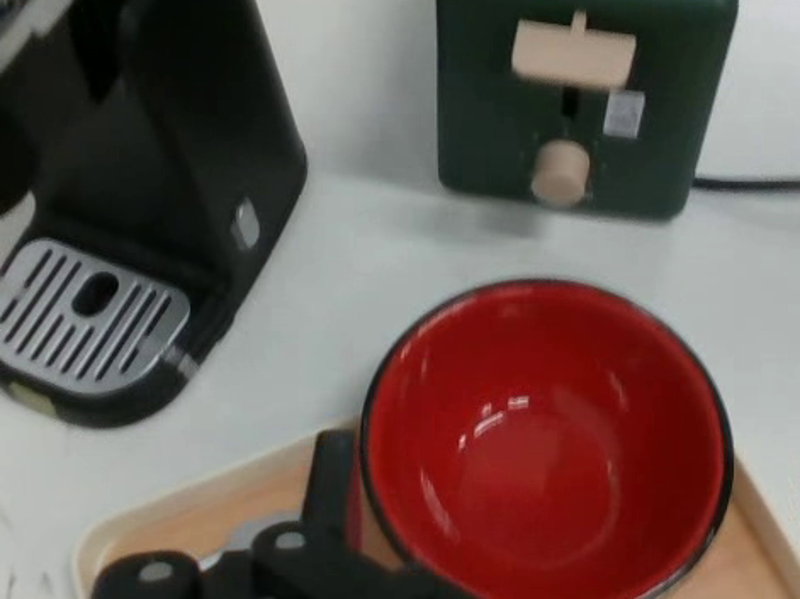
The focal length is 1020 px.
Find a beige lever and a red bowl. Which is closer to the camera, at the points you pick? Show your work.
Beige lever: pixel (552, 55), depth ≈ 42.6 cm
Red bowl: pixel (546, 445), depth ≈ 48.2 cm
Comparison: 42.6 < 48.2
Answer: beige lever
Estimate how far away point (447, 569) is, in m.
0.44
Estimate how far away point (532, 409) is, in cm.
48.8
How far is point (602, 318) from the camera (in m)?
0.46
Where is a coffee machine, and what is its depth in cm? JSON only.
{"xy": [85, 67], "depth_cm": 38.5}
